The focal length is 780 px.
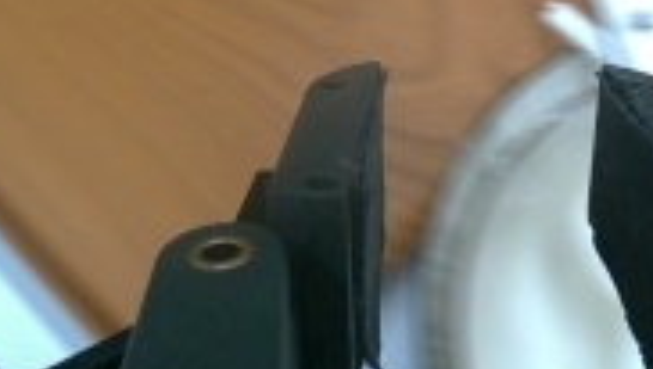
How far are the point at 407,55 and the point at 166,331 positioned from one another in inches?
7.94

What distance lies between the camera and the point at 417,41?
257mm

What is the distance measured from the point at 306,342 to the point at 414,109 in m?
0.172

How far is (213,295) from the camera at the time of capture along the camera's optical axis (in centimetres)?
6.8

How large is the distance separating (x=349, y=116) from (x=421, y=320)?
5.36 inches

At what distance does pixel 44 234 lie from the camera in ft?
0.789

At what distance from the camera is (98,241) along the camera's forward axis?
238 mm

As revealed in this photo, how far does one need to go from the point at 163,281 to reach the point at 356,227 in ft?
0.062

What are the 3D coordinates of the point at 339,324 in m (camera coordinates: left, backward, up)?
(-0.002, -0.079, -0.014)

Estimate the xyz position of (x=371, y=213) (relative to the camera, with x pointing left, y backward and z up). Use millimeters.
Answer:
(-5, -84, -3)

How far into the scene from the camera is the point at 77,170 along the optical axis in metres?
0.248

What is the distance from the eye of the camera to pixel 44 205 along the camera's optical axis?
0.802 feet

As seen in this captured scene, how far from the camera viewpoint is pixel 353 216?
7.7 centimetres

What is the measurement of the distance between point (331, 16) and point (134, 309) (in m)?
0.112

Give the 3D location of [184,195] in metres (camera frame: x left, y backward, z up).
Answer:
(0.041, -0.241, -0.003)

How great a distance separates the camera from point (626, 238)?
89 millimetres

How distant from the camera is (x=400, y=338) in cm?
21.7
